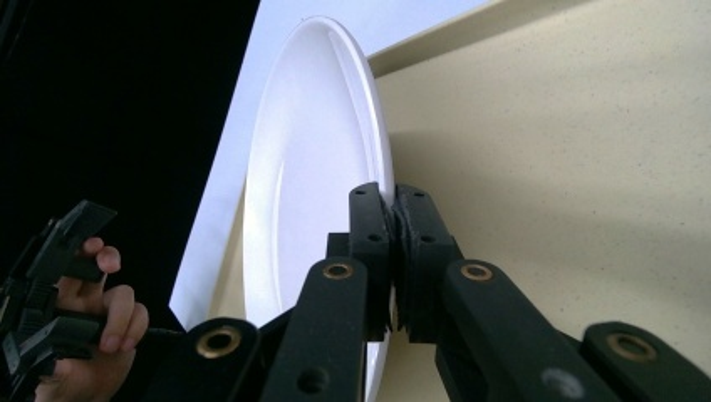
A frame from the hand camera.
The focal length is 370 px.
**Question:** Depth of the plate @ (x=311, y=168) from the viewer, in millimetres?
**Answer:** 213 millimetres

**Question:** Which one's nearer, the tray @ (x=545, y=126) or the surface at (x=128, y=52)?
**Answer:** the tray @ (x=545, y=126)

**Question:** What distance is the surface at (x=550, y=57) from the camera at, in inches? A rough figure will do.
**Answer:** 5 inches

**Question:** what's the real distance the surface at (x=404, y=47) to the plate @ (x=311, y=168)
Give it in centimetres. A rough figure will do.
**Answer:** 9 centimetres

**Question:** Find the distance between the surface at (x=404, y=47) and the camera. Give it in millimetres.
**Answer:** 202 millimetres

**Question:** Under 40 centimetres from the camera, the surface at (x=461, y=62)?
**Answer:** yep

